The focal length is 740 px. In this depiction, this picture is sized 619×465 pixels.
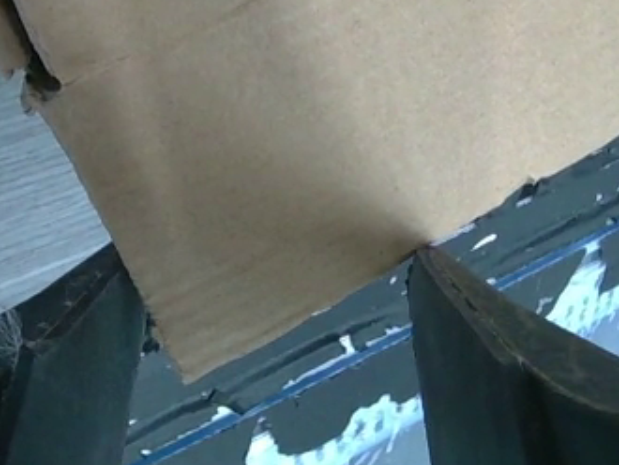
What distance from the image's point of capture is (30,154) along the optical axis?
0.196 m

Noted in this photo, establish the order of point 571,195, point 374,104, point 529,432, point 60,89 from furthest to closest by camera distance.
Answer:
point 571,195 > point 374,104 > point 60,89 > point 529,432

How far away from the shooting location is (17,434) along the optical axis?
80 millimetres

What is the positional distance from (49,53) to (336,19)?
0.045 m

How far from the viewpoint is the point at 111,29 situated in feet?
0.338

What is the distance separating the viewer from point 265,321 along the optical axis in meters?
0.138

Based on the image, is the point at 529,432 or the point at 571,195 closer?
the point at 529,432

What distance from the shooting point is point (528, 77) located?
140 millimetres

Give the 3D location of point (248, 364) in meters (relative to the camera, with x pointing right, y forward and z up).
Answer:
(-0.023, 0.287, -0.050)

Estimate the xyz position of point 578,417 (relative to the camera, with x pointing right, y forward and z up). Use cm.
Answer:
(2.3, 6.5, -1.6)

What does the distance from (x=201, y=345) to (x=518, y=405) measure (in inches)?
2.66

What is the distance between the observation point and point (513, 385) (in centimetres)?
8.3

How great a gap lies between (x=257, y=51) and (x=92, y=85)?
2.6 cm

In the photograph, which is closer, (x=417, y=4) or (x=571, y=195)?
(x=417, y=4)

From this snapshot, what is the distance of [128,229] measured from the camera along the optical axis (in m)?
0.118

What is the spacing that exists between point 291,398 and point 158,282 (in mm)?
195

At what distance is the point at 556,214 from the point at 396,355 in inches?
3.91

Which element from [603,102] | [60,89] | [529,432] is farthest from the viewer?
[603,102]

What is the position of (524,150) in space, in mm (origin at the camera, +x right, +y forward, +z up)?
(43, 147, 16)

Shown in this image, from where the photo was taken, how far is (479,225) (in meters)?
0.319

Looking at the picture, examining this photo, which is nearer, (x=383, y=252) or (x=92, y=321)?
(x=92, y=321)

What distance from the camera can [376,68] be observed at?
124mm
